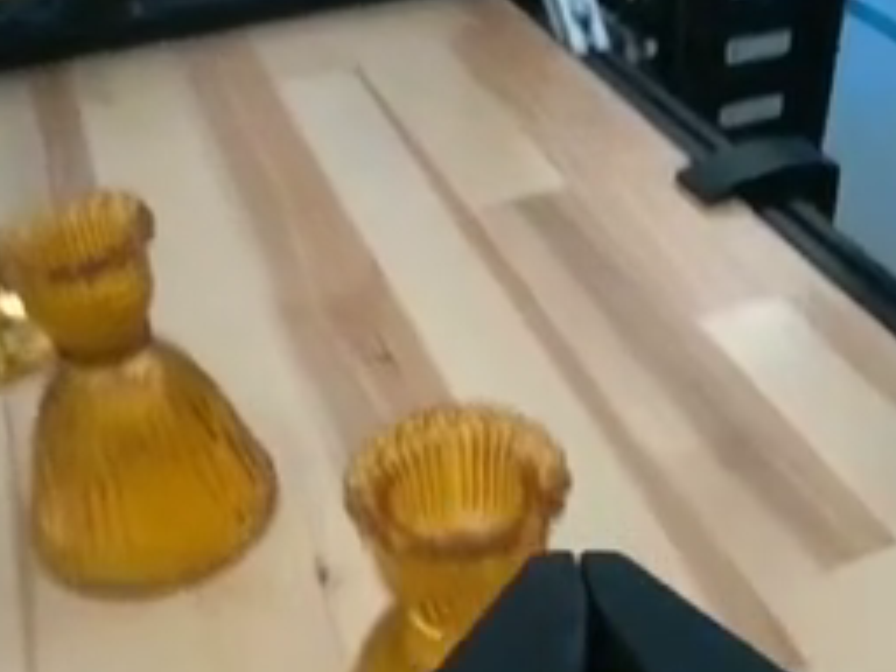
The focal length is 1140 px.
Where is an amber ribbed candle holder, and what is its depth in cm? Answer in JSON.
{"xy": [148, 467], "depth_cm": 31.1}
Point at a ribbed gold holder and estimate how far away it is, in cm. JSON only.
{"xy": [460, 477], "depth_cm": 20.4}
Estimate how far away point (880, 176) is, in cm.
241.5
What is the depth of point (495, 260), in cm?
44.5
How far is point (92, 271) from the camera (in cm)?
27.8
